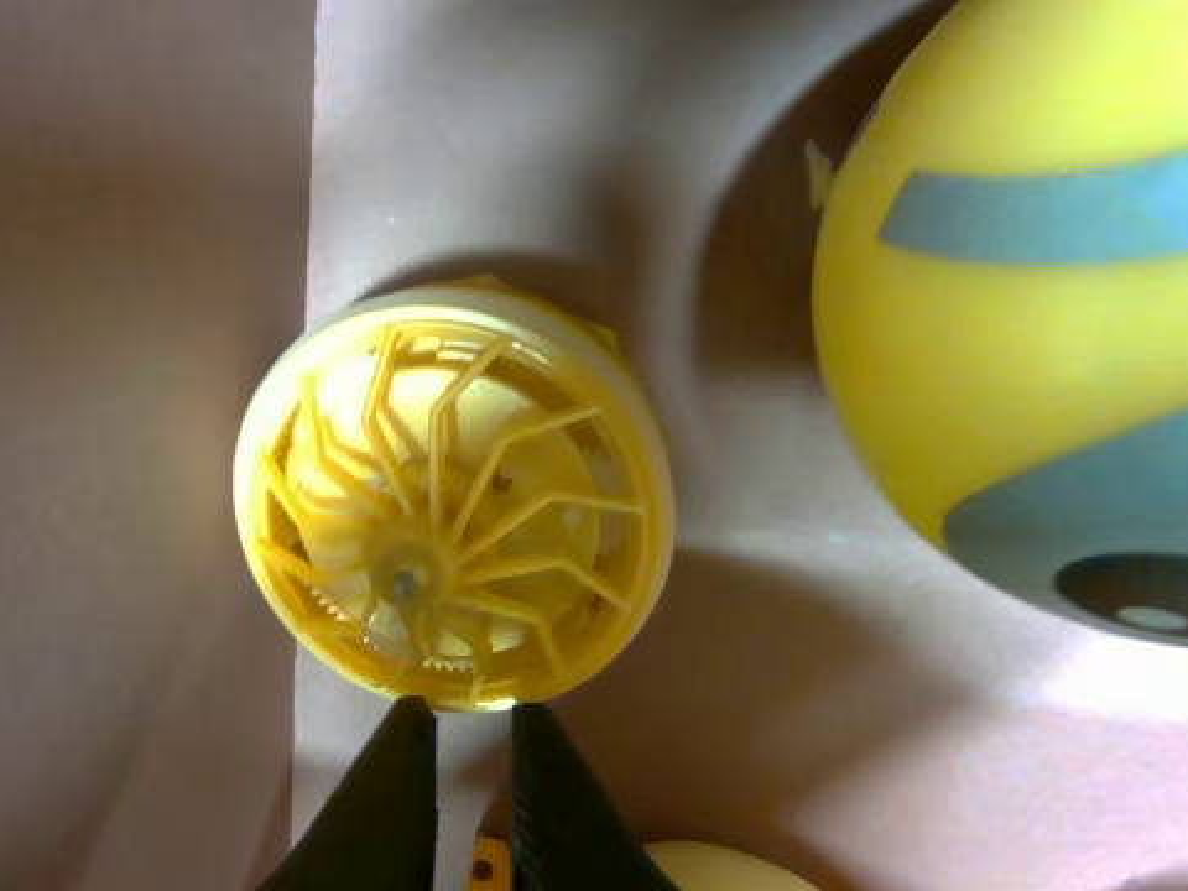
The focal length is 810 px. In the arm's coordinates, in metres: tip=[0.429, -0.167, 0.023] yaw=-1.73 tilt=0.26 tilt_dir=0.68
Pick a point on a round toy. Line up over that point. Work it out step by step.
Round toy: at (1043, 263)
Going straight down, the gripper lands at: (482, 690)
Gap right in the image ≈ 0.044 m
Gap up in the image ≈ 0.057 m
Image right, in the arm's axes = (cos(yaw), sin(yaw)) = (cos(-1.73), sin(-1.73)) = (-0.159, -0.987)
Image up, in the arm's axes = (-sin(yaw), cos(yaw)) = (0.987, -0.159)
Move = gap right · image right + gap up · image up = 0.044 · (-0.159, -0.987) + 0.057 · (0.987, -0.159) = (0.049, -0.052) m
Goal = tip + move = (0.429, -0.167) + (0.049, -0.052) = (0.478, -0.219) m
Distance to move = √(0.049² + (-0.052)²) = 0.071 m
Already lined up (within 0.02 m)? 0.071 ≥ 0.02, so no
